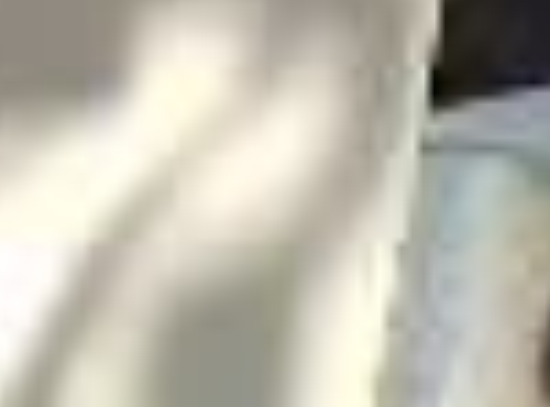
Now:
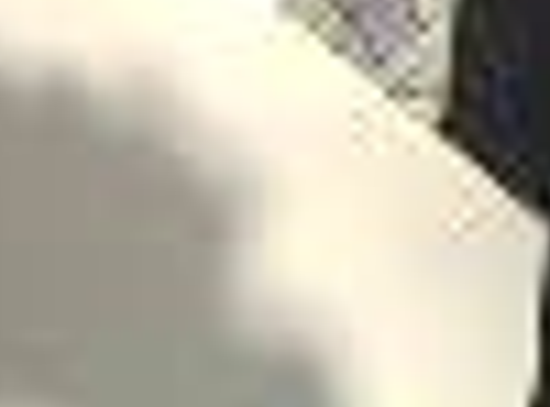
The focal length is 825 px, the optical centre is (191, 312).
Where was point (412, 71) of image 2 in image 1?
out of view
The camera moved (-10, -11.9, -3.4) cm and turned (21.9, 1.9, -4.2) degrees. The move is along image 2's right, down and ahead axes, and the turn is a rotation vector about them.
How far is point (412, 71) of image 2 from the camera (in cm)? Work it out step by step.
Match in image 1: out of view, so can't triangulate
Depth by eye ≈ 100.6 cm
